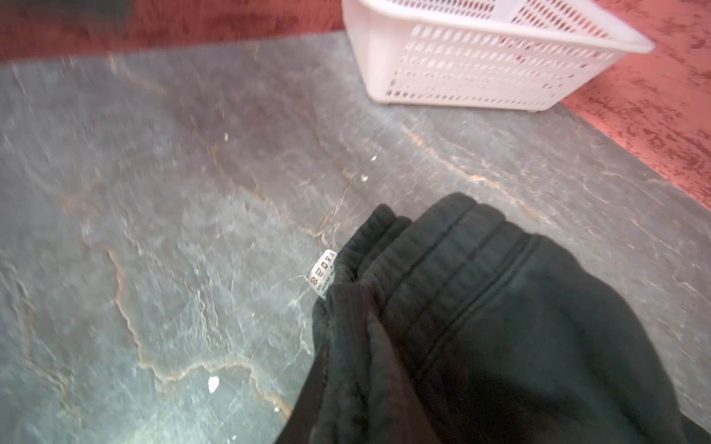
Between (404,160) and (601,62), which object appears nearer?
(404,160)

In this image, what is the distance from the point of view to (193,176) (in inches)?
8.32

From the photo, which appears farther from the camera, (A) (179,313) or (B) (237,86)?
(B) (237,86)

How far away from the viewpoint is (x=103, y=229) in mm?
176

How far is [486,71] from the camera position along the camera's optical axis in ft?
0.923

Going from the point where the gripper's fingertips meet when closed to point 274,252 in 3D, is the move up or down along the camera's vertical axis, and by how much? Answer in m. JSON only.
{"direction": "up", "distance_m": 0.024}

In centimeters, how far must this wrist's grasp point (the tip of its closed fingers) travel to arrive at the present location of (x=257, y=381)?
8.5

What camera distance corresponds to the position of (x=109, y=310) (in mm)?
152

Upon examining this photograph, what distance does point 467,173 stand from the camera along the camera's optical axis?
10.67 inches

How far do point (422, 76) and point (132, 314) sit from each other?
318 mm

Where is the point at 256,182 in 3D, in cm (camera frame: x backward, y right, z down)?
(-21.8, -8.3, -2.7)

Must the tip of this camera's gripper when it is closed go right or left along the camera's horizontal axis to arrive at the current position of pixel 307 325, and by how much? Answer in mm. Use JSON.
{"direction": "left", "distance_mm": 28}

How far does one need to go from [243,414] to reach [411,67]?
0.304m

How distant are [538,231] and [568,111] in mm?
270

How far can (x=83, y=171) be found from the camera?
0.196 meters

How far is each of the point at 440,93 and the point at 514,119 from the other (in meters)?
0.126

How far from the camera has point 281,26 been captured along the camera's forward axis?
1.168ft

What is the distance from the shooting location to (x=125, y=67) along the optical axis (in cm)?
26.8

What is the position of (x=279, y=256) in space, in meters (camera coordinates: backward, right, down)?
(-0.187, -0.054, 0.029)

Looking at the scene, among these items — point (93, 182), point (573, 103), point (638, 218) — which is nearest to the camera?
point (93, 182)

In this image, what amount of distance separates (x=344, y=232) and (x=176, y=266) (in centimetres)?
12.1

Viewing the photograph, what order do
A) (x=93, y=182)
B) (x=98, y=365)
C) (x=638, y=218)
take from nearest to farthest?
(x=98, y=365)
(x=93, y=182)
(x=638, y=218)

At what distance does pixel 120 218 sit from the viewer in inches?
7.16

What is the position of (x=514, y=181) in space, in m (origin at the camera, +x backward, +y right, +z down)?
(-0.278, 0.182, -0.035)

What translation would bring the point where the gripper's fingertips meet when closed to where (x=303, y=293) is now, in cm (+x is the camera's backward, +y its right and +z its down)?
(-8.2, -3.2, 0.1)

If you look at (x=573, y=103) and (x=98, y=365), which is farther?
(x=573, y=103)

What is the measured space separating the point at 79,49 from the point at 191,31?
11.4 centimetres
